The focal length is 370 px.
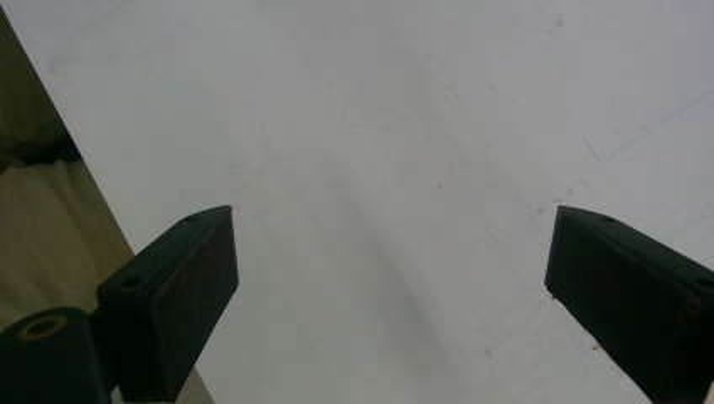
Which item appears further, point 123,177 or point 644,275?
point 123,177

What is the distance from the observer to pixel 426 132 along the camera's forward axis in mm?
205

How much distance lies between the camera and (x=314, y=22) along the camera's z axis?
0.698ft

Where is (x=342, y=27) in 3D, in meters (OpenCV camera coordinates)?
(-0.008, -0.101, 0.212)

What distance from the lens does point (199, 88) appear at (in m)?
0.210

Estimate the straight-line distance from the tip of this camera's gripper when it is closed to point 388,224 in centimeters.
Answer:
8.8

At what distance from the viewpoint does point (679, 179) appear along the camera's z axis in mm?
201

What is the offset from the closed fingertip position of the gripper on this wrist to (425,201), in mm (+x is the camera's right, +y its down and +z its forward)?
(29, -7, 89)

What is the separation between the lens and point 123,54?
0.696 ft

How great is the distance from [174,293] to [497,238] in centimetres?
17.3

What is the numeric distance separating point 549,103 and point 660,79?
0.065 m

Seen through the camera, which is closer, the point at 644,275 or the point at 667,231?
the point at 644,275

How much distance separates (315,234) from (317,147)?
4.9 cm

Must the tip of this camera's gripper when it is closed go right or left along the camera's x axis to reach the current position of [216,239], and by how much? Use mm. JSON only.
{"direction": "left", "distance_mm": 40}

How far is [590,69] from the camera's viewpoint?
20.8 cm

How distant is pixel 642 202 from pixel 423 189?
0.395 feet

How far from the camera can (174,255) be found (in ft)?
0.226

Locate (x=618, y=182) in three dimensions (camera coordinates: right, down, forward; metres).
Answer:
(0.145, -0.010, 0.201)

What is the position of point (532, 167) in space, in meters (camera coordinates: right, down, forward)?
(0.098, -0.019, 0.202)

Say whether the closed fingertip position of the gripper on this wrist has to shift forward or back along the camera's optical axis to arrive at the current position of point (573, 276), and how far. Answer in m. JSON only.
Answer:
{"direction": "back", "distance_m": 0.025}

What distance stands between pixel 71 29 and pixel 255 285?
0.186m

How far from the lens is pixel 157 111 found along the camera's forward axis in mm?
209

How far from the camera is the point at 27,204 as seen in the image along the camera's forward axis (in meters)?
0.292

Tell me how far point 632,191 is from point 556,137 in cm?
5.0

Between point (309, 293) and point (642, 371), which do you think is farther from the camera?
point (309, 293)
